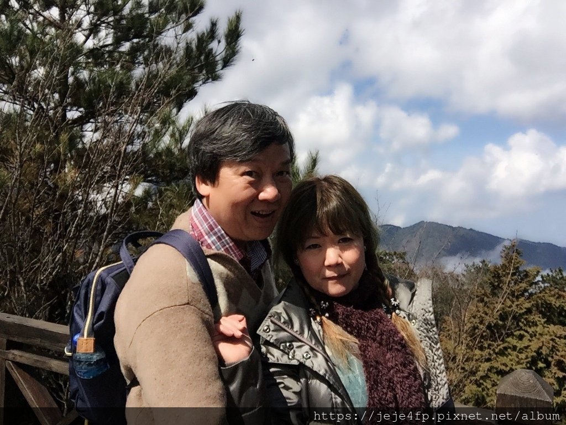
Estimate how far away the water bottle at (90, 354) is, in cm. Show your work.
Endpoints: (90, 337), (90, 379)
Actual span ≈ 11.2 cm
Span in pixels = 379 - 337 = 42 px
Focal length ≈ 490 px
Depth = focal length · actual span / span in pixels = 490 · 11.2 / 42 = 130.7 cm
